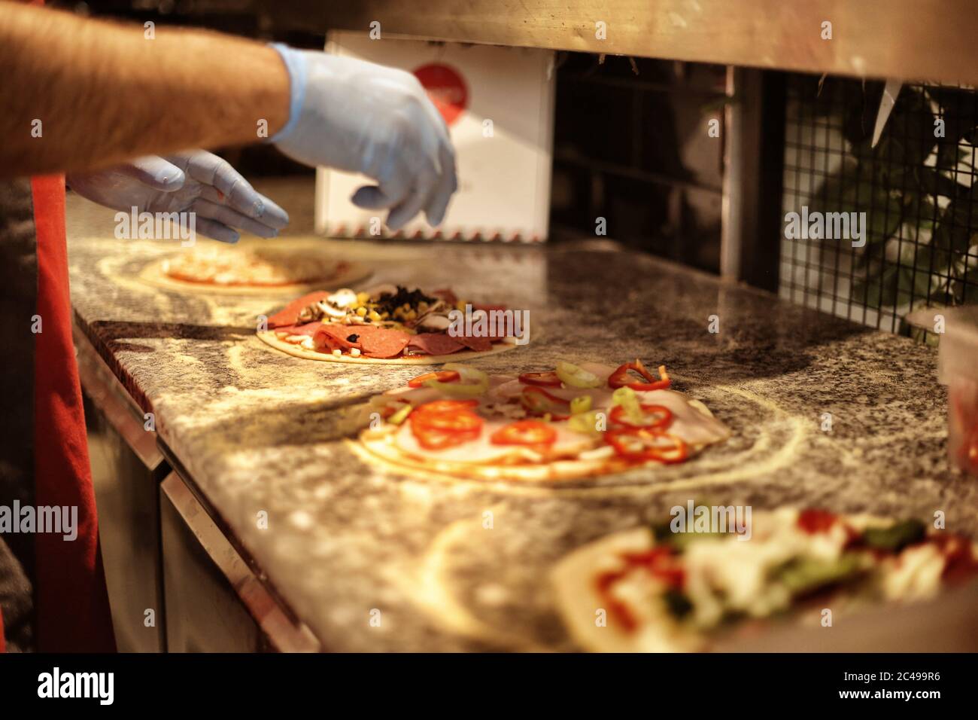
### Along whichever side is longest, how long is the red bell pepper ring at (646, 445)?
(a) 0.07 metres
(b) 0.04 metres
a

### Is the pizza with vegetable topping at (536, 421) or the blue latex glove at (186, 193) the nearer one?
(a) the pizza with vegetable topping
(b) the blue latex glove
a

### How long is the salami slice at (296, 309) physically?
(a) 0.19 metres
(b) 0.12 metres
(c) 0.07 metres
c

### how long is the pizza with vegetable topping at (536, 421)
(a) 0.14 metres
(b) 0.30 metres
(c) 0.63 metres
(d) 0.07 metres
b

### Report the longest visible dimension of the blue latex glove at (186, 193).
(a) 0.23 metres
(b) 0.40 metres
(c) 0.70 metres
(d) 1.23 metres
a

